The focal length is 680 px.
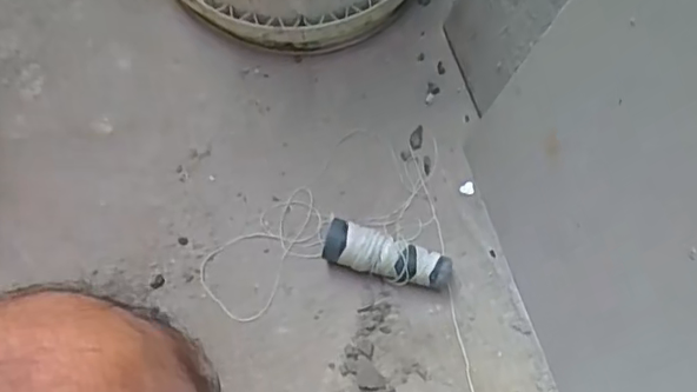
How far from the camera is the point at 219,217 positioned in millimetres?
681

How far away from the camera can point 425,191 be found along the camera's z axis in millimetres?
681

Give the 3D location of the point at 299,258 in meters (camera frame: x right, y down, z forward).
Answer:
(-0.047, 0.060, 0.655)

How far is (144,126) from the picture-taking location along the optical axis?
0.722 m

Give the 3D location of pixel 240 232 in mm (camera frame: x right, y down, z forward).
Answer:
(-105, 36, 673)

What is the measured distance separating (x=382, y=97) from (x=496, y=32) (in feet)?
0.464

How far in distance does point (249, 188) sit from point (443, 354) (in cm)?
25.3

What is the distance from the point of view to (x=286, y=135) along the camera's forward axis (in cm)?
71.3

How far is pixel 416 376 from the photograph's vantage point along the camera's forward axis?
609 millimetres

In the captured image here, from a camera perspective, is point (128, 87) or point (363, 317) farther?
point (128, 87)

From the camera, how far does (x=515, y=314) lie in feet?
2.064

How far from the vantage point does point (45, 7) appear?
783 mm

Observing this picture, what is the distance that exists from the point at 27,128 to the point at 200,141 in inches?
6.83

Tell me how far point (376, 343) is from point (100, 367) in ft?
1.519

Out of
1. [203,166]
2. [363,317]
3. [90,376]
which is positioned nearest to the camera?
[90,376]

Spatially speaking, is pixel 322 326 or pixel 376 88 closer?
pixel 322 326

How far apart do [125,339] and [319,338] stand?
0.454m

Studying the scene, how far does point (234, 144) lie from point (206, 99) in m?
0.057

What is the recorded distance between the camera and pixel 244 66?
2.402ft

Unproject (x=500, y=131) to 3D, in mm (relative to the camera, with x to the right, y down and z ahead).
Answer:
(143, -61, 630)

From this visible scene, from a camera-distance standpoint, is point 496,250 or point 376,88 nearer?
point 496,250

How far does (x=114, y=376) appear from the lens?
0.576ft

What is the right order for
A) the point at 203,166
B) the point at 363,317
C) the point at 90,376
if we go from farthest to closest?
the point at 203,166 > the point at 363,317 > the point at 90,376
